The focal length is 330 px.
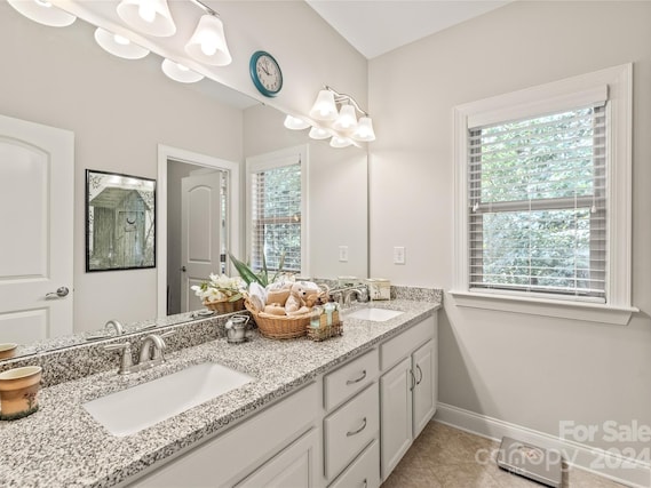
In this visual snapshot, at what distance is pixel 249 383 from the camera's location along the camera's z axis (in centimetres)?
101

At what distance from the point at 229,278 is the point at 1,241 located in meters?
0.80

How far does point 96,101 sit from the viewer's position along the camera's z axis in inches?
40.5

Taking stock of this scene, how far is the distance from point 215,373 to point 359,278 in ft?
4.73

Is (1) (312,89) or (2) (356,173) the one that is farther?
(2) (356,173)

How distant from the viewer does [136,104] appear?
3.74ft

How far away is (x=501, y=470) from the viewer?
1.83m

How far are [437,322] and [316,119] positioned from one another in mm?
1587

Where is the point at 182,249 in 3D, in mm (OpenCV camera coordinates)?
(-577, 23, 1289)

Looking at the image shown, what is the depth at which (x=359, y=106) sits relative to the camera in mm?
2542

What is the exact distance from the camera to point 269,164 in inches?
66.5

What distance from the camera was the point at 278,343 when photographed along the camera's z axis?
1388 millimetres

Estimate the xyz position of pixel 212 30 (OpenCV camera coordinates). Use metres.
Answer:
(-0.46, -0.87, 1.31)

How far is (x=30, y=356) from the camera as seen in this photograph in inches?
35.5

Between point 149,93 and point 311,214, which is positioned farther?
point 311,214

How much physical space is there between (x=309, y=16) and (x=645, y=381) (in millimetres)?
2756

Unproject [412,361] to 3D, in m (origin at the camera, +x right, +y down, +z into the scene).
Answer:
(0.49, 0.67, 1.89)

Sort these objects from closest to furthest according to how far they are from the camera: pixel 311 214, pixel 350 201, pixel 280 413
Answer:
pixel 280 413 → pixel 311 214 → pixel 350 201

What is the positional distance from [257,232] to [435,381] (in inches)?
62.4

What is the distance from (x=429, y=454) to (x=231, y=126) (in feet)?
6.94

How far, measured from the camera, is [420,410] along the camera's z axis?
1986 millimetres

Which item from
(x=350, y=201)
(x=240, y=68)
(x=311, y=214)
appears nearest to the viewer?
(x=240, y=68)
